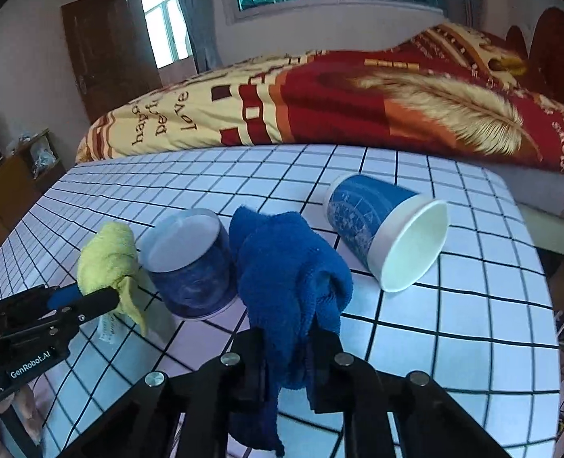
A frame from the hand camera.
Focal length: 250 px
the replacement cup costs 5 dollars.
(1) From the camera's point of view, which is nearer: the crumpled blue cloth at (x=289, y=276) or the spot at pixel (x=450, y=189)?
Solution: The crumpled blue cloth at (x=289, y=276)
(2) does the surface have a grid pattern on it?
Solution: yes, it has dark grid lines on a pale background.
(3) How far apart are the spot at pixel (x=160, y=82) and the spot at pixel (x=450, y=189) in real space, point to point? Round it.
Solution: 2.88 m
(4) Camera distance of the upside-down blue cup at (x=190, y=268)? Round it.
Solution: 0.15 m
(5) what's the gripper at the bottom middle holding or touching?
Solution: it seems to be holding a crumpled blue cloth.
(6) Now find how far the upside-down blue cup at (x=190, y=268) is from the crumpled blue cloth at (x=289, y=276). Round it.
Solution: 0.08 m
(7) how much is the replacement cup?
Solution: the replacement cup costs 5 dollars.
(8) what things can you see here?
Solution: blue cloth, two blue cups, crumpled yellow item, patterned red and gold fabric, black grippers
